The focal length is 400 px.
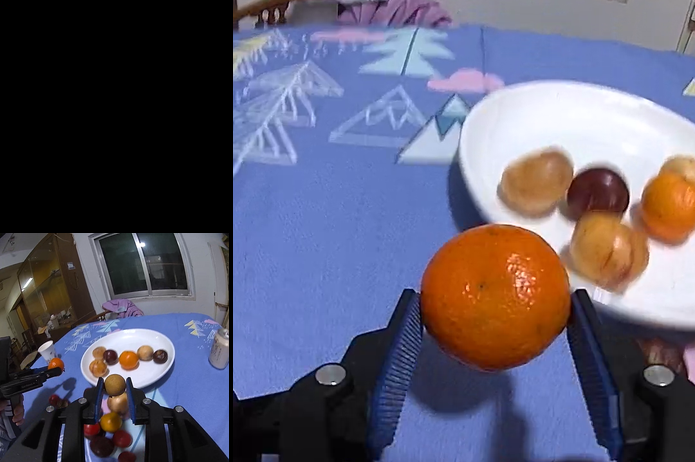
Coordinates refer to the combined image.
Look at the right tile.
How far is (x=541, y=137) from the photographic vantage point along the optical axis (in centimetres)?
31.0

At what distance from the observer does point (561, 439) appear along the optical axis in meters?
0.162

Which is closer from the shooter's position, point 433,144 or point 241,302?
point 241,302

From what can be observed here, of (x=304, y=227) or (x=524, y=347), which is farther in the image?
(x=304, y=227)

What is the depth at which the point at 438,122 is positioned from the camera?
1.075ft

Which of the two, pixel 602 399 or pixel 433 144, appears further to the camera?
pixel 433 144

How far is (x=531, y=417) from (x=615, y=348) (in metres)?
0.100

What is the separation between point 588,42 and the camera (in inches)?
20.43

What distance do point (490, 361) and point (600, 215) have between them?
4.78 inches

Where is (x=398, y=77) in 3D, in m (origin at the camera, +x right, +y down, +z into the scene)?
(-0.069, -0.155, 0.378)

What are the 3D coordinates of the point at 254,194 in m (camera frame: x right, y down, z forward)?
(-0.147, -0.023, 0.248)

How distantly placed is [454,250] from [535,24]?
1359 mm

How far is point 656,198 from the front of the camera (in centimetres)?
23.2

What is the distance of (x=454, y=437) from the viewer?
160 millimetres

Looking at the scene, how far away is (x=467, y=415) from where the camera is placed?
16.8 centimetres

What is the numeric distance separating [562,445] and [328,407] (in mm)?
130

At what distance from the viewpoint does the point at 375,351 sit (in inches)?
3.66
